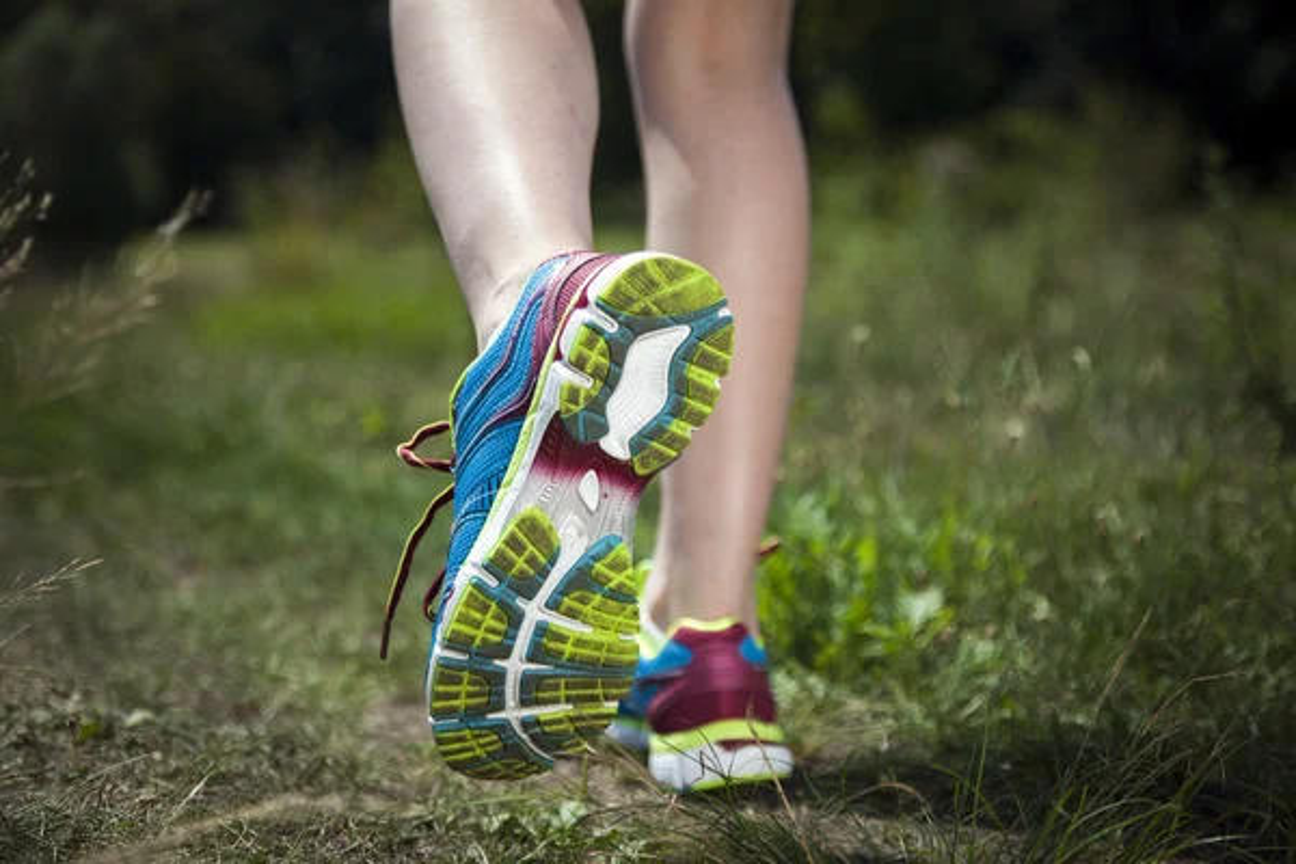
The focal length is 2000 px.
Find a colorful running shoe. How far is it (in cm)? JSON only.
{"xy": [556, 500], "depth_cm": 91.2}
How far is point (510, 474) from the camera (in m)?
0.906
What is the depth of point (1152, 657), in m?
1.174
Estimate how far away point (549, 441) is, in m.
0.909
